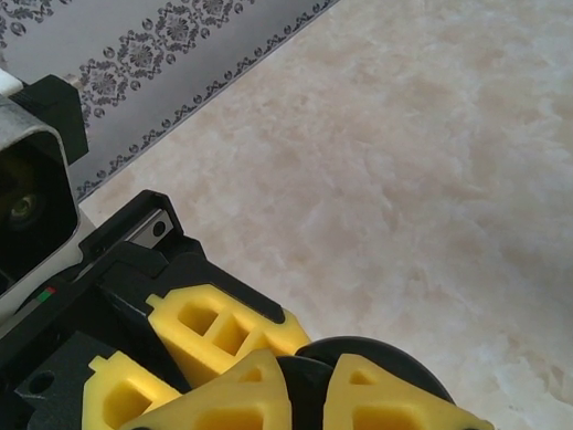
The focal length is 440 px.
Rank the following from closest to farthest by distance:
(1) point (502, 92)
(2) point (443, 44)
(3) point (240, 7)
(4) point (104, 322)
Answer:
(4) point (104, 322)
(1) point (502, 92)
(2) point (443, 44)
(3) point (240, 7)

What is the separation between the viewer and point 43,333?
12.0 centimetres

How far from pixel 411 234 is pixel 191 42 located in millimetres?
408

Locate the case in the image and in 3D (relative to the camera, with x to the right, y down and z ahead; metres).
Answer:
[395, 362], at (0.025, 0.034, 0.099)

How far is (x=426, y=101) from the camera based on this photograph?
48.7 cm

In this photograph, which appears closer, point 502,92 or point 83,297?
point 83,297

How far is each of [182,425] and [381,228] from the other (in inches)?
14.92

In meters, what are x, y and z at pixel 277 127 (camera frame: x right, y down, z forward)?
(-0.010, -0.107, 0.536)

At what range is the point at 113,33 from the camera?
21.26 inches

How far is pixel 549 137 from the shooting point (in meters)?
0.418

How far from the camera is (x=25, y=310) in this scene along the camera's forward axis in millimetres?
126

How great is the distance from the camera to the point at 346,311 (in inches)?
15.67

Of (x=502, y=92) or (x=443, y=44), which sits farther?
(x=443, y=44)

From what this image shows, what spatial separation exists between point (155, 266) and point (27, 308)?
1.45 inches

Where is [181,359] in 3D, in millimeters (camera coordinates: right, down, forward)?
(-30, 42, 126)

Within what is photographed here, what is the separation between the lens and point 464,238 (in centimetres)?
39.7

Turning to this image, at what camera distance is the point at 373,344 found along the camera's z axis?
0.103 metres

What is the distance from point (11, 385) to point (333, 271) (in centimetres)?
32.7
